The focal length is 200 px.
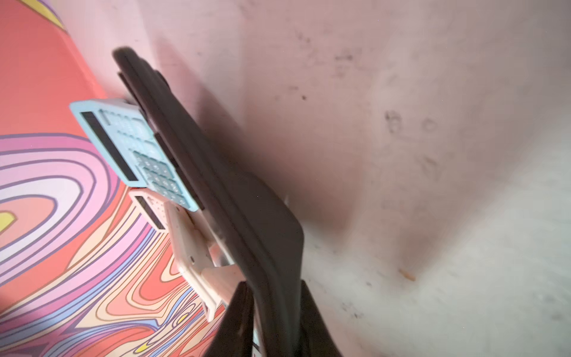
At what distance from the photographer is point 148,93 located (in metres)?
0.08

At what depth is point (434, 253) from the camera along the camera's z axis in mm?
72

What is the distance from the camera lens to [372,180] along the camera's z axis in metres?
0.07

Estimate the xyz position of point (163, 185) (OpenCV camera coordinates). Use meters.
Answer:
(-0.133, 0.008, 0.237)

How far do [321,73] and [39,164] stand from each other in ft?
1.36

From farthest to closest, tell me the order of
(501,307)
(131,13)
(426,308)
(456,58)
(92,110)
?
(92,110), (131,13), (426,308), (501,307), (456,58)

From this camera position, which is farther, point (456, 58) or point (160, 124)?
point (160, 124)

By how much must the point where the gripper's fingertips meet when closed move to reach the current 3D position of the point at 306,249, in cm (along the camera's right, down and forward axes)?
(2.0, -0.6, 3.9)

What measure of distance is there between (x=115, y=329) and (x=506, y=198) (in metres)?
0.67

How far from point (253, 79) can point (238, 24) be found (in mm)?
18

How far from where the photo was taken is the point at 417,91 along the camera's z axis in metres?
0.05

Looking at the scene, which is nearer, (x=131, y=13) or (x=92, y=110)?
(x=131, y=13)

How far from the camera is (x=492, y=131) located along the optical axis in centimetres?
4.5

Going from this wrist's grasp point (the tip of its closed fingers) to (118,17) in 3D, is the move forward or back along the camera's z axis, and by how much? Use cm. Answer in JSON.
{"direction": "forward", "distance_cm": 3.9}

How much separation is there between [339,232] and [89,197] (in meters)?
0.42

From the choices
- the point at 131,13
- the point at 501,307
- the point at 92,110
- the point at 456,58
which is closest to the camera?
the point at 456,58

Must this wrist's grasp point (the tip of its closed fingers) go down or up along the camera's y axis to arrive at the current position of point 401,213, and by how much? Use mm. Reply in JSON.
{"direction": "up", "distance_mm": 39}

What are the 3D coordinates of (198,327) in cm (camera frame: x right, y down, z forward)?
(-26.1, 47.5, 67.9)

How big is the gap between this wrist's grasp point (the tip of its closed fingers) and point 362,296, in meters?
0.06

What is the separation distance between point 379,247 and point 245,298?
2.39 inches

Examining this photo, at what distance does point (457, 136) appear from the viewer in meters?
0.05

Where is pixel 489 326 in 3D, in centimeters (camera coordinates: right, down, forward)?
(7.8, 5.0, 7.3)

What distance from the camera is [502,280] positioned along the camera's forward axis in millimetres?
61

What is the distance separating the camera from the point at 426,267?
7.7 centimetres

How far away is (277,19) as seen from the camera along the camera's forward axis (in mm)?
64

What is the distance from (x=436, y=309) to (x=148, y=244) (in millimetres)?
516

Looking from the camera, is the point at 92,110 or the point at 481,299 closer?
the point at 481,299
